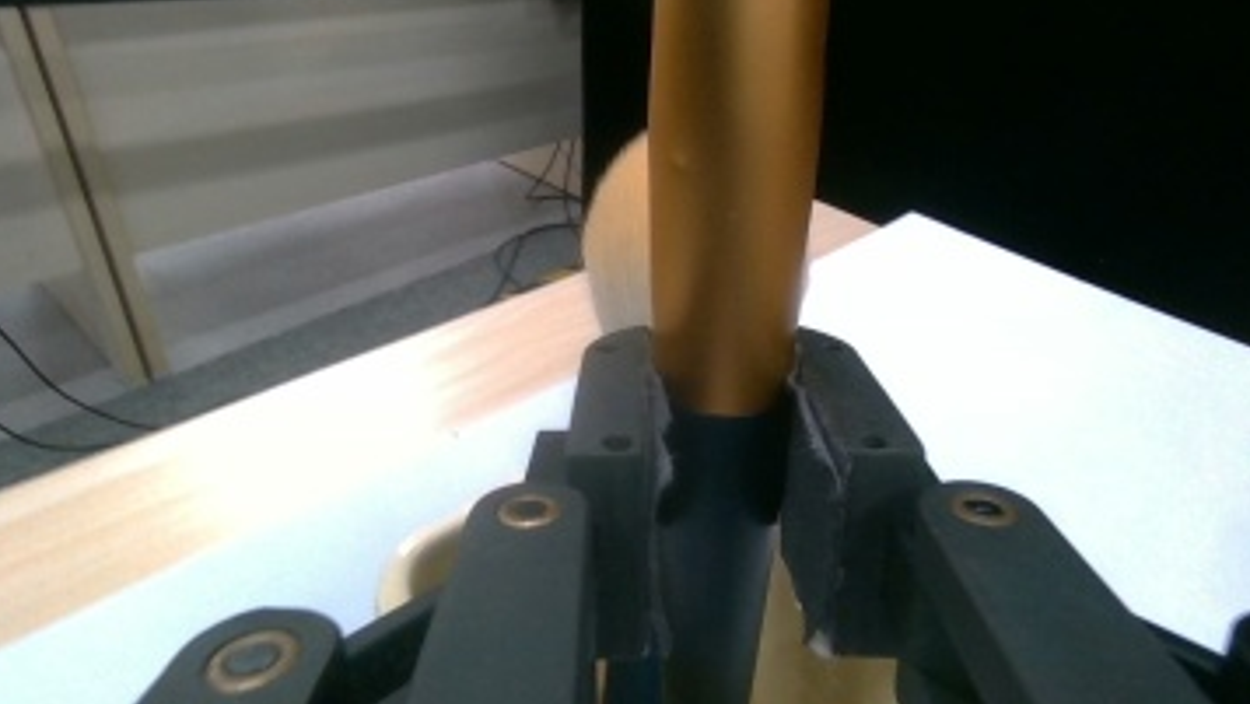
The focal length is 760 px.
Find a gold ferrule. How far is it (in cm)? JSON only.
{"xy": [740, 15], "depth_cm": 7.6}
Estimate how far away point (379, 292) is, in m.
1.667
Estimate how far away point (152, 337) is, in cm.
127.9
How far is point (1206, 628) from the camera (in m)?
0.273
